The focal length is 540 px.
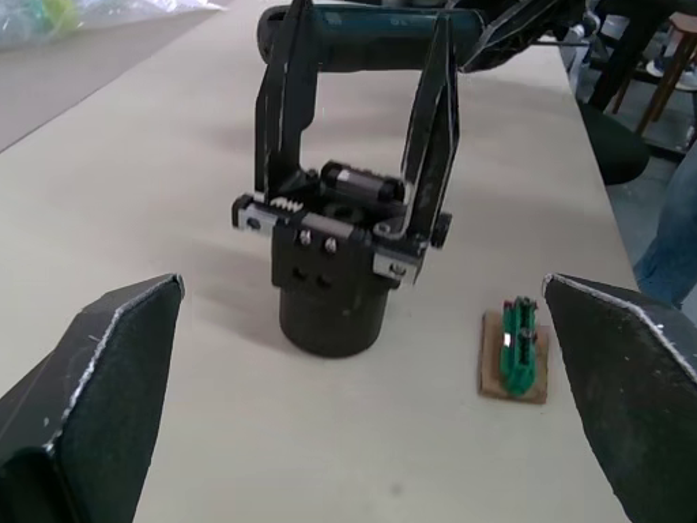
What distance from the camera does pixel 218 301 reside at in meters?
0.247

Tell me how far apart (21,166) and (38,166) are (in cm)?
1.0

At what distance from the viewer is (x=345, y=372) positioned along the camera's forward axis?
0.740 feet

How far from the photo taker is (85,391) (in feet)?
0.206

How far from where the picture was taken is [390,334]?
24.6cm

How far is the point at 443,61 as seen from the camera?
16.4 cm

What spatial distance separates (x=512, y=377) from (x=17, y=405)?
0.192 m

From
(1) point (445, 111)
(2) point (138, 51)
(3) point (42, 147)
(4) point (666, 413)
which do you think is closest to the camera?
(4) point (666, 413)

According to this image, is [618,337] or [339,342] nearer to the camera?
[618,337]

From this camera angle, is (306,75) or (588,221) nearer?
(306,75)

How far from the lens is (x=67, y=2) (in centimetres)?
50.2

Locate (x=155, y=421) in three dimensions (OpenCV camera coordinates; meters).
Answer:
(-0.032, 0.026, 0.086)

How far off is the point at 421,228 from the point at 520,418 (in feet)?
0.284

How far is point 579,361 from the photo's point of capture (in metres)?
0.090

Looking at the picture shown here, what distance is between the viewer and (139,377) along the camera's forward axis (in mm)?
77

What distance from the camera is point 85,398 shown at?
62 mm

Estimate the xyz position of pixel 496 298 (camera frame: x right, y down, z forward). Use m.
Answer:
(0.073, 0.019, 0.272)

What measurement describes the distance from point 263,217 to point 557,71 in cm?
47.4

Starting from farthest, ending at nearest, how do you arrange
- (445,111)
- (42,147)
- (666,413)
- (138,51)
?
(138,51) → (42,147) → (445,111) → (666,413)

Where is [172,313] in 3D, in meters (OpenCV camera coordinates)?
(-0.031, 0.009, 0.093)

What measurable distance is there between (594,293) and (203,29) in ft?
1.850

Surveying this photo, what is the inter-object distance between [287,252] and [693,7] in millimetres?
1142
